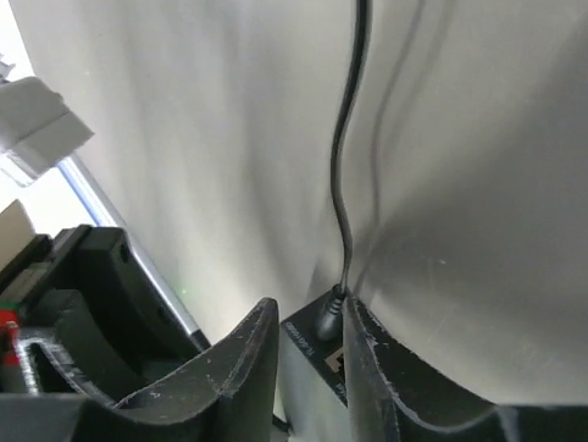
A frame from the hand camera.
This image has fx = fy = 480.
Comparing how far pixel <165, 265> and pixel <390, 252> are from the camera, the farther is pixel <165, 265>.
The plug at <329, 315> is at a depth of 15.5 cm.
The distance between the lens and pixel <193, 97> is 20.1 cm.
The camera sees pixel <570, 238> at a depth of 8.8 cm.
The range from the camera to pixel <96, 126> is 36.7 cm.
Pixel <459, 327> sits 12.5 cm from the camera.
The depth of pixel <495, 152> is 9.3 cm.
